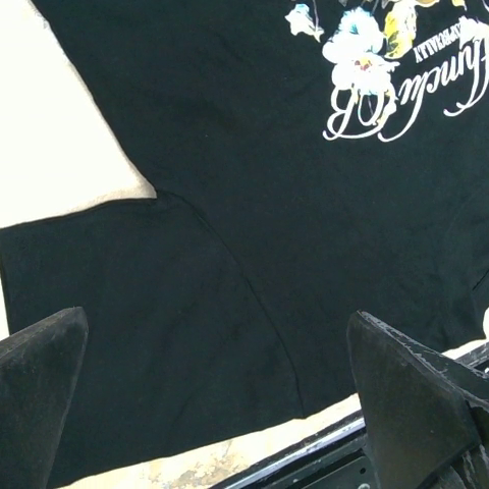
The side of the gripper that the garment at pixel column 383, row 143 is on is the right.
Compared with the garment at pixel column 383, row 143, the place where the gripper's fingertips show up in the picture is lower.
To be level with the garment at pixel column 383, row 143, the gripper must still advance 20.1 cm.
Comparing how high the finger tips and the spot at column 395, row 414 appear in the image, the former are higher.
